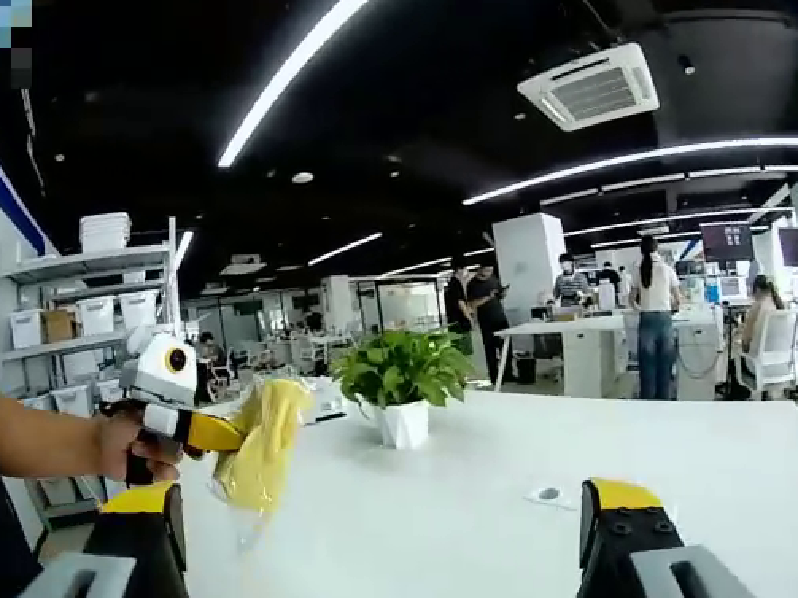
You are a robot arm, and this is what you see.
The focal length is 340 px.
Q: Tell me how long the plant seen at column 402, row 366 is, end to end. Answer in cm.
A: 36.0
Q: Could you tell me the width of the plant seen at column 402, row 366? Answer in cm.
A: 18.2
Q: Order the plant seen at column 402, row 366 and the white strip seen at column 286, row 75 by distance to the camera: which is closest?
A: plant
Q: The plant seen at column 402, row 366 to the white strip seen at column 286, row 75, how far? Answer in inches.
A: 79.2
